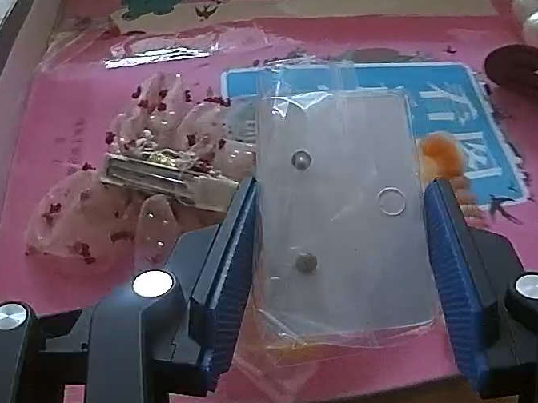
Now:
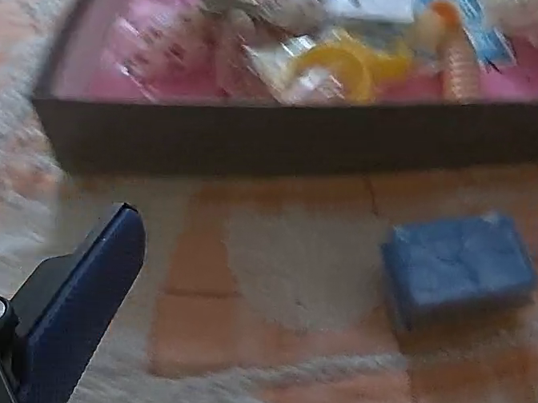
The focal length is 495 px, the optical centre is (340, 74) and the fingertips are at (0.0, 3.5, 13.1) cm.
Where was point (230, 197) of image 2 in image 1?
out of view
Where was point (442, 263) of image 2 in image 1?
out of view
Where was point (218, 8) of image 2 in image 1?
[125, 181]
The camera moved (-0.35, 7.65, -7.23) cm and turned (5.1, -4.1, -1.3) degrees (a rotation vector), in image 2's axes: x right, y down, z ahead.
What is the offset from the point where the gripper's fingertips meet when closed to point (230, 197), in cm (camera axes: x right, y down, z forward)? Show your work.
Same point in image 1: out of view, so can't triangulate
Depth ≈ 17.3 cm
Right of the camera ≈ -4.0 cm
Down from the camera ≈ 4.5 cm
From the fingertips = (right, down, depth) - fingertips = (-4.0, 4.5, 17.3) - (0.0, 3.5, 13.1) = (-4.0, 1.0, 4.2) cm
Between the fingers? no
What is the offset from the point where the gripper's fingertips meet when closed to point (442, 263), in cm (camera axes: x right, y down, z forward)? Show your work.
Same point in image 1: out of view, so can't triangulate
Depth ≈ 13.5 cm
Right of the camera ≈ 3.0 cm
Down from the camera ≈ 5.5 cm
From the fingertips = (right, down, depth) - fingertips = (3.0, 5.5, 13.5) - (0.0, 3.5, 13.1) = (3.0, 2.0, 0.4) cm
Between the fingers? no
